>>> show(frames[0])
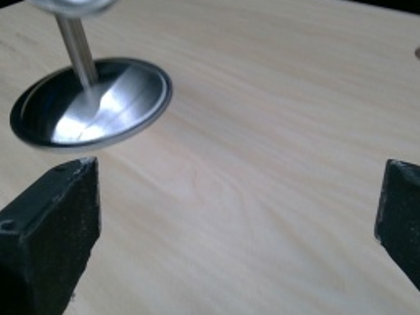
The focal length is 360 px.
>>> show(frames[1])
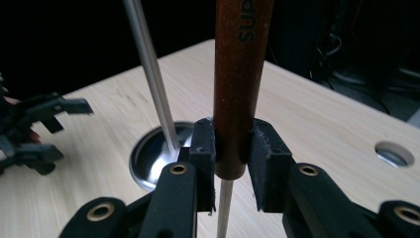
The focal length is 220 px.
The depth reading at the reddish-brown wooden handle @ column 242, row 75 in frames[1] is 7.3 cm.
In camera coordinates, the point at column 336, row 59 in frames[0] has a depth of 35.5 cm.
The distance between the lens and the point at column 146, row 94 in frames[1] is 48.2 cm.
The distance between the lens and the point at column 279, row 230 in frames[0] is 21.6 cm.
